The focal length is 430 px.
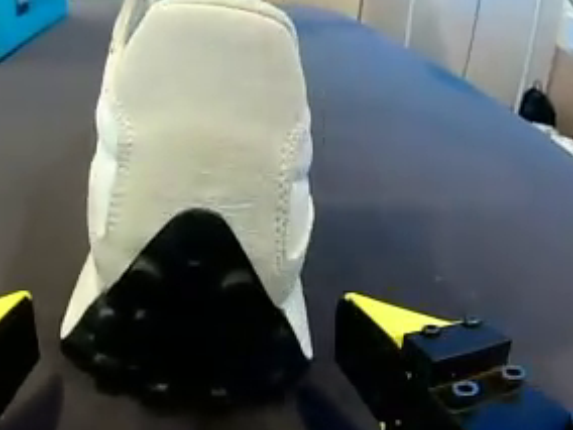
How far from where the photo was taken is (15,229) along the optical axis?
0.605ft

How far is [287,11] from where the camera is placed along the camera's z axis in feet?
2.923

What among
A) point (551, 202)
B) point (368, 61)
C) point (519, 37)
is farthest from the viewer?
point (519, 37)

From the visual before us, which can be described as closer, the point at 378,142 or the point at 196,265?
the point at 196,265

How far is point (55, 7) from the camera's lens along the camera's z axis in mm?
585

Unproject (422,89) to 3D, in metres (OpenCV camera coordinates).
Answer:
(0.178, -0.149, 0.506)

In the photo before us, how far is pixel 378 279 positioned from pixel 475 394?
138 millimetres

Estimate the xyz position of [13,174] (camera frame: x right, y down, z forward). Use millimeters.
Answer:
(-166, -20, 223)

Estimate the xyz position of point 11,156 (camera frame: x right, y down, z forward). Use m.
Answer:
(-0.180, -0.034, 0.237)

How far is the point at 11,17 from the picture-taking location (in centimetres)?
40.7

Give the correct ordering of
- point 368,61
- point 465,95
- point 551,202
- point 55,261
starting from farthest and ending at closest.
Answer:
point 368,61, point 465,95, point 551,202, point 55,261

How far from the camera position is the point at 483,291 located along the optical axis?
0.678 feet

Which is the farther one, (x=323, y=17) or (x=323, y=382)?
(x=323, y=17)

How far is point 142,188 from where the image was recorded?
0.095 metres

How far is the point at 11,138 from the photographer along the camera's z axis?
0.257m

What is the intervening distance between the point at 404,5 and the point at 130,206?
2438 millimetres

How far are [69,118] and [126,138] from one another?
25.2 centimetres

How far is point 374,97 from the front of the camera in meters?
0.446

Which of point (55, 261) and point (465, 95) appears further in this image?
point (465, 95)

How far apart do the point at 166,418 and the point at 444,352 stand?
9.6 cm

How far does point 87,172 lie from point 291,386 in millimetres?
178

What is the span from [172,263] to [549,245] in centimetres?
25.9

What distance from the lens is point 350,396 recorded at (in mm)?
149
